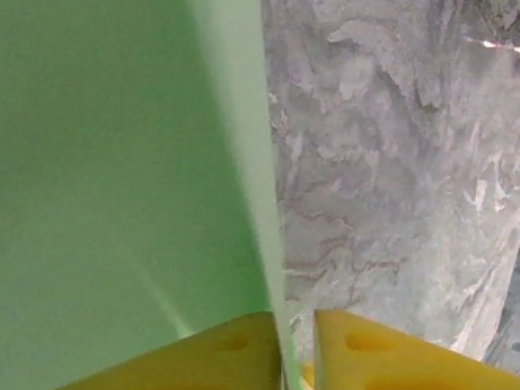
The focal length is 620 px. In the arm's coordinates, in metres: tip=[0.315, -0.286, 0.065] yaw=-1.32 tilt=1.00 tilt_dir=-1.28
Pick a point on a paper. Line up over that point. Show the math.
Paper: at (24, 178)
Where the gripper would land: (88, 246)
Offset right in the image: about -0.011 m
Offset up in the image: about 0.019 m
Image right, in the arm's axes = (cos(yaw), sin(yaw)) = (cos(-1.32), sin(-1.32)) = (0.248, -0.969)
Image up, in the arm's axes = (-sin(yaw), cos(yaw)) = (0.969, 0.248)
Move = offset right * image right + offset up * image up = -0.011 * (0.248, -0.969) + 0.019 * (0.969, 0.248) = (0.016, 0.015) m
Goal = tip + move = (0.315, -0.286) + (0.016, 0.015) = (0.331, -0.271) m
Length of the move = sqrt(0.016^2 + 0.015^2) = 0.022 m
Lined up before moving (within 0.02 m)? 0.022 >= 0.02, so no
